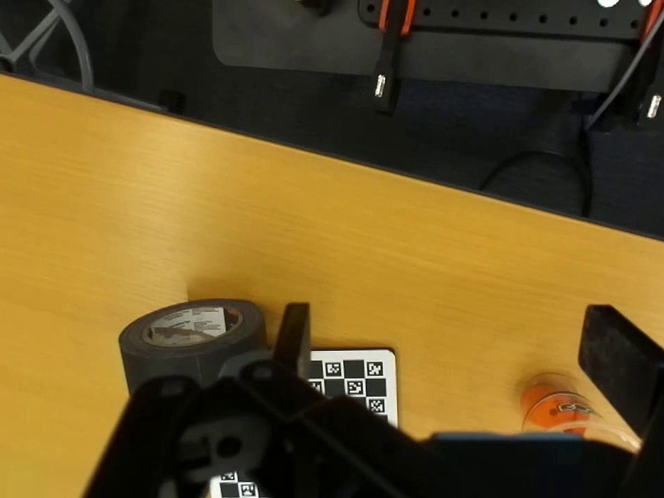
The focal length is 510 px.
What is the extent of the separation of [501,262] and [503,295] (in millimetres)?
31

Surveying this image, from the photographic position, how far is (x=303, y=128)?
4.393 feet

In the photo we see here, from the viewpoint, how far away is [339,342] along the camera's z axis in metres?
0.490

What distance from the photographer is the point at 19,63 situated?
1.459m

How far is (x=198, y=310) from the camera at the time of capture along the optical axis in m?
0.482

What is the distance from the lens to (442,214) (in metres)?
0.436

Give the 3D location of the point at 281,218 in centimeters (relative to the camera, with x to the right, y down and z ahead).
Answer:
(-4.6, -2.8, 46.7)

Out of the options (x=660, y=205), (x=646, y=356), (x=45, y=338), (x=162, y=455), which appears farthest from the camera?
(x=660, y=205)

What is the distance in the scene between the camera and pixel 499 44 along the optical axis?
1.546ft

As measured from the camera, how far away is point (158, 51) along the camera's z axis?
1372mm

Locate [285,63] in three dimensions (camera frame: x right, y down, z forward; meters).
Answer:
(-0.047, -0.188, 0.518)

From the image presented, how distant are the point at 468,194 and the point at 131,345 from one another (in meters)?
0.300

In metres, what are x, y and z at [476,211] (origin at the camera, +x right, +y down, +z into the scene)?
(0.123, -0.032, 0.430)

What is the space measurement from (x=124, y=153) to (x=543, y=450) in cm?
47.0

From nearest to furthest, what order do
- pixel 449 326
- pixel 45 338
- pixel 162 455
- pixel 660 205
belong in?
pixel 162 455, pixel 449 326, pixel 45 338, pixel 660 205

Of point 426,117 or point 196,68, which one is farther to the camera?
point 196,68

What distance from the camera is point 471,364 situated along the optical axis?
18.47 inches

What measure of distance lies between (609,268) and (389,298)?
190 mm

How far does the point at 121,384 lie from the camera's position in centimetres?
55.2

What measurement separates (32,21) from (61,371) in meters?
1.272

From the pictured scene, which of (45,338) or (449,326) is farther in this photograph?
(45,338)

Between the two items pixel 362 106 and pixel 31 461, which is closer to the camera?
pixel 31 461

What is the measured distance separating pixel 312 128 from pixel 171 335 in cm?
98.1
